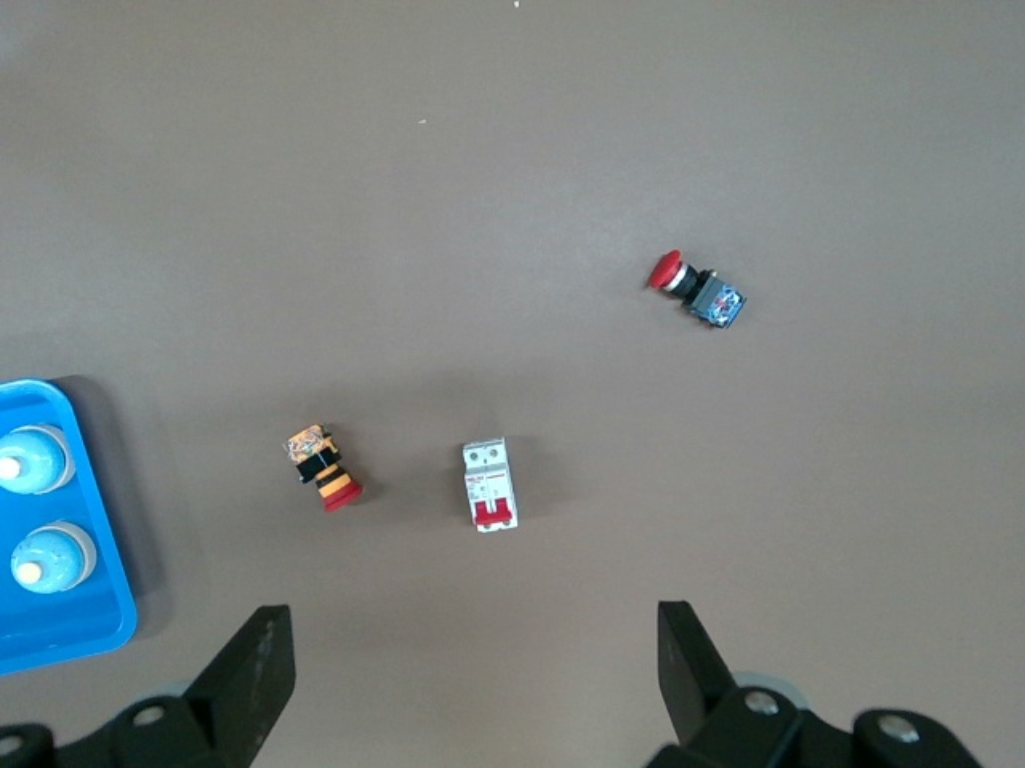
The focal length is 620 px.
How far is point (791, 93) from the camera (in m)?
0.537
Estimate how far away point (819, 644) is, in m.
0.610
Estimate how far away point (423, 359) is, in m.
0.569
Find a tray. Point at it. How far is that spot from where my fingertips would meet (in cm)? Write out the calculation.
Where the fingertips would meet: pixel (475, 611), depth: about 16.4 cm
Tray: pixel (64, 642), depth: about 58.3 cm
Ahead = object depth - fingertip depth = 58.3 - 16.4 = 41.9 cm
Right of the fingertips: about -41.8 cm
Down from the fingertips: about 18.4 cm
Distance = sqrt(ahead^2 + right^2 + down^2) = sqrt(41.9^2 + (-41.8)^2 + 18.4^2) = 62.0 cm
